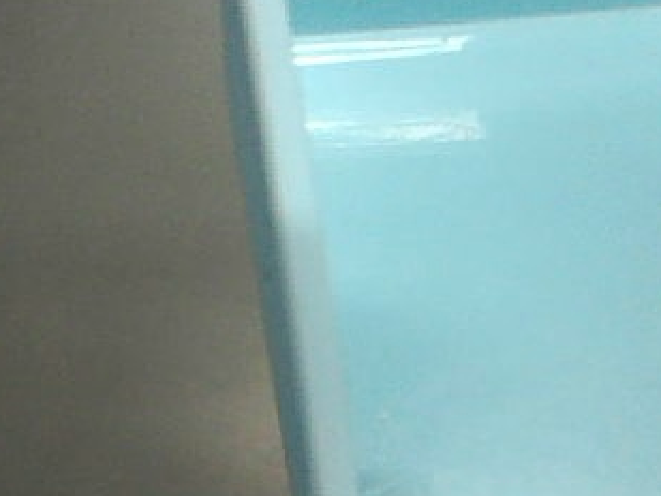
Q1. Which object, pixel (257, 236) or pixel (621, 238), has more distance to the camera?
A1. pixel (621, 238)

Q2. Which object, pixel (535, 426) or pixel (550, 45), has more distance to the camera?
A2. pixel (550, 45)

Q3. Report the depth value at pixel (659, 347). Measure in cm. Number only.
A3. 20.1

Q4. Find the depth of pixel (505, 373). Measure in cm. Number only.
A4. 19.6

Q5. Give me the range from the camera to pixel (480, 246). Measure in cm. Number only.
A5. 20.7

